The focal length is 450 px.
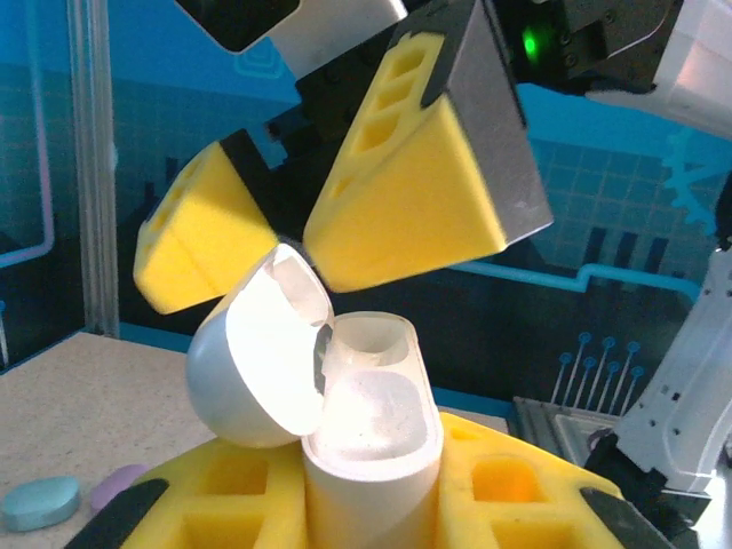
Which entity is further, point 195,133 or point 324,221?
point 195,133

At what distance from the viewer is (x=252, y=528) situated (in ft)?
0.183

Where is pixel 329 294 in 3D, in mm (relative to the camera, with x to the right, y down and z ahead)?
(-58, 33, 719)

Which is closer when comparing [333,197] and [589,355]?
[333,197]

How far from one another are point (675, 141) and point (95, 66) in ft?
2.716

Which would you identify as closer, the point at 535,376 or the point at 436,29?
the point at 436,29

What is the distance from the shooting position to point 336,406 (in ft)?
0.219

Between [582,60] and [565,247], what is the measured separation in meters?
0.496

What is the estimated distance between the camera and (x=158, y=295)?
134 mm

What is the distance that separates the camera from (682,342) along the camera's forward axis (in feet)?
1.188

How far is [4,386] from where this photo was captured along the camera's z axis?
1.907ft

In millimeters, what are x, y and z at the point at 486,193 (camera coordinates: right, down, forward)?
(24, -16, 88)

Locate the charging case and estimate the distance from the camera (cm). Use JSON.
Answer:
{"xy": [372, 447], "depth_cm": 6.1}

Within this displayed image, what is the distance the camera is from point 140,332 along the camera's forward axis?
0.792 metres

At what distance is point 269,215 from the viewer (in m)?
0.173

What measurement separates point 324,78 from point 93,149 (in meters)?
0.685

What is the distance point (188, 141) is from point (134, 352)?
342mm

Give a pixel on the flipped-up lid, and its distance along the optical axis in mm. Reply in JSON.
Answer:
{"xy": [257, 366], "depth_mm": 58}

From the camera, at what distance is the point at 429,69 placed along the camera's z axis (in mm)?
92
